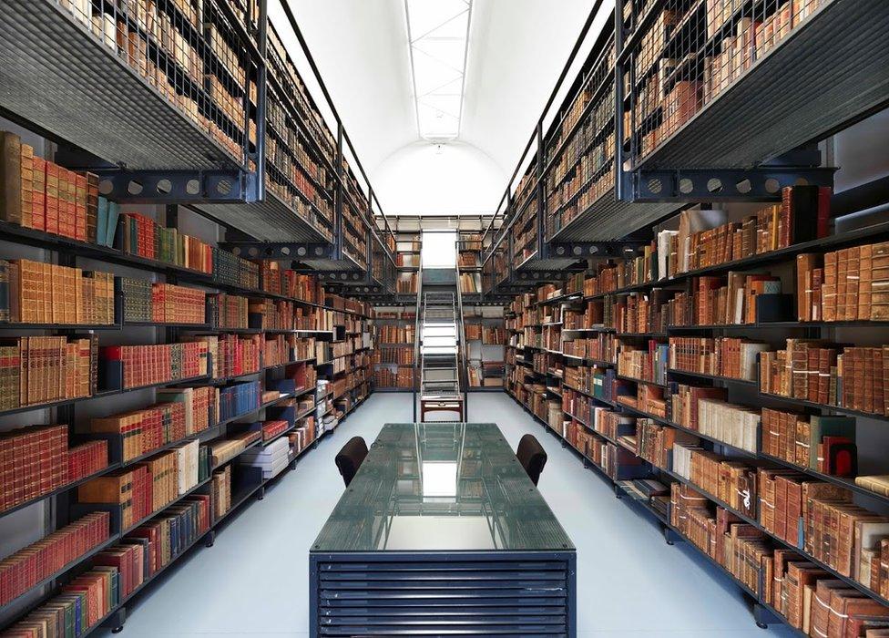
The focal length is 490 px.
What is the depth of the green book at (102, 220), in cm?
230.3
